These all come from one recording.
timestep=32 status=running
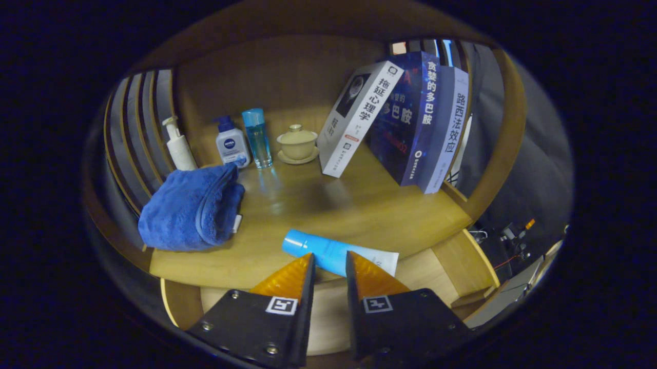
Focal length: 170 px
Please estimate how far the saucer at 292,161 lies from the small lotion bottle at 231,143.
Approximately 13.7cm
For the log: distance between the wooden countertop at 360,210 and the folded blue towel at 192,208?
Approximately 22.3cm
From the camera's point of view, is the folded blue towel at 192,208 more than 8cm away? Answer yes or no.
Yes
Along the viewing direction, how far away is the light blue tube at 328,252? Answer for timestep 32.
Approximately 14.4cm
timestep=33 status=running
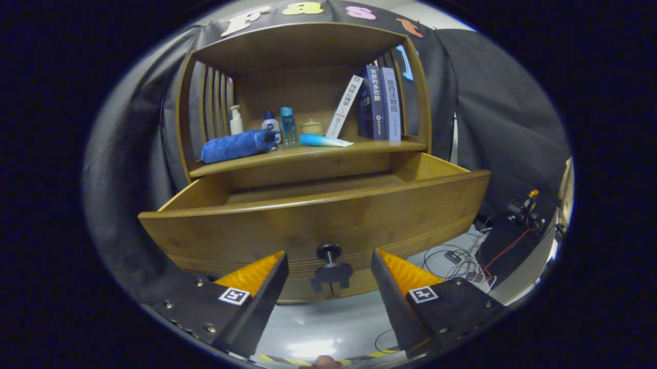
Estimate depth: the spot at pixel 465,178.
Approximately 17.4cm
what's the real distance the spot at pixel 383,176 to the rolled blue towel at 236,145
Approximately 38.6cm
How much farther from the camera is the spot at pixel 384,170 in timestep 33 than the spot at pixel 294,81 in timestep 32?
20.4cm
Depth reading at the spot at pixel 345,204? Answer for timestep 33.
Approximately 15.3cm
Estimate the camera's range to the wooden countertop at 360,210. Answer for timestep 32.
Approximately 23.4cm
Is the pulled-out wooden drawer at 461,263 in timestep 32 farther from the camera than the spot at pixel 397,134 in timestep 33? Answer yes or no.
No
